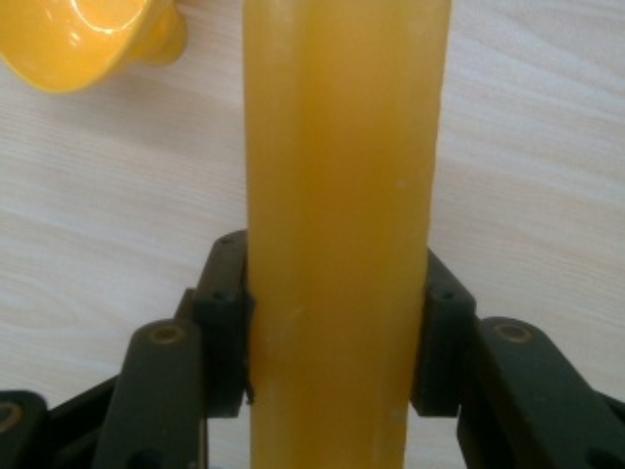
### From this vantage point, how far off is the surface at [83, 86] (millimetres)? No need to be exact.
Looks like 135 mm.

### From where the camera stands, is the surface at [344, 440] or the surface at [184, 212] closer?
Going with the surface at [344, 440].

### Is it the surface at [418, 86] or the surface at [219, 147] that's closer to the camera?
the surface at [418, 86]

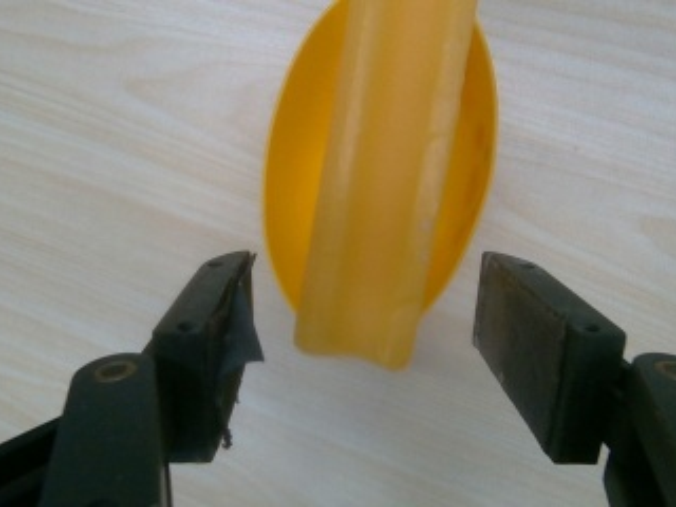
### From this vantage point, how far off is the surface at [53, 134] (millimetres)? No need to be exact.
Looks like 231 mm.

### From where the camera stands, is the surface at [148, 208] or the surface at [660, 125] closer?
Going with the surface at [660, 125].

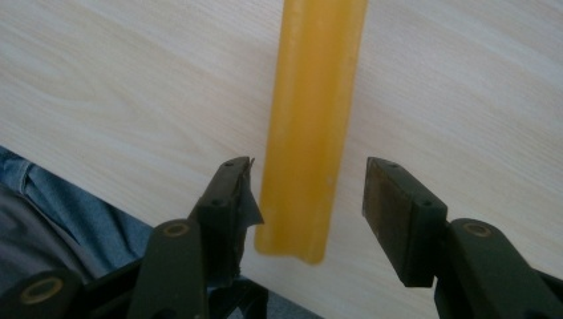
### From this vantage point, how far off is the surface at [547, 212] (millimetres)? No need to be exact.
Looks like 170 mm.

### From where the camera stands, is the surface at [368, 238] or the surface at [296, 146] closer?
Going with the surface at [296, 146].

